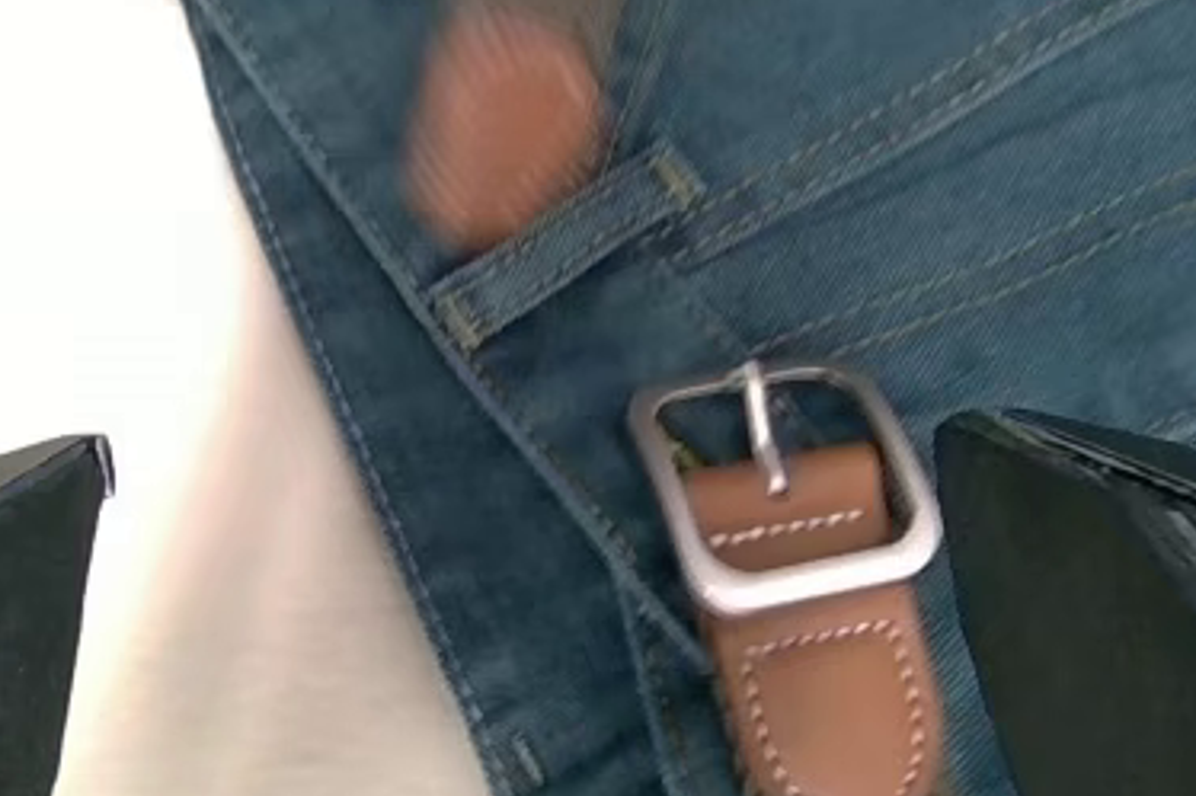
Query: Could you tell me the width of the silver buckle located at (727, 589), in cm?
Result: About 3.8 centimeters
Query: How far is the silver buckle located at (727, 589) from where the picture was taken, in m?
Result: About 0.173 meters
